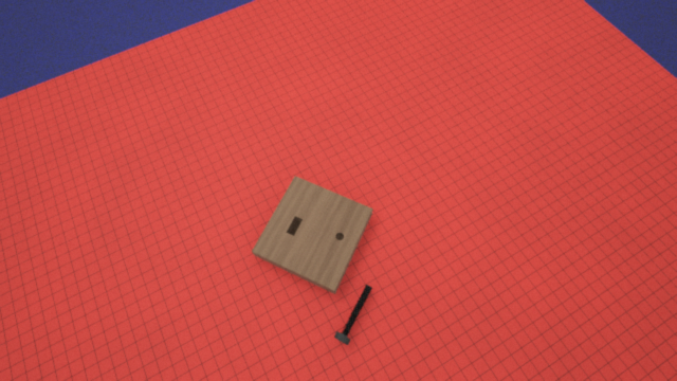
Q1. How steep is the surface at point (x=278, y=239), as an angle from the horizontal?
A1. 0°

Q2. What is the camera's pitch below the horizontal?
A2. 66°

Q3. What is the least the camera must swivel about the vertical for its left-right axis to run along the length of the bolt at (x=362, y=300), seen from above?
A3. 61°

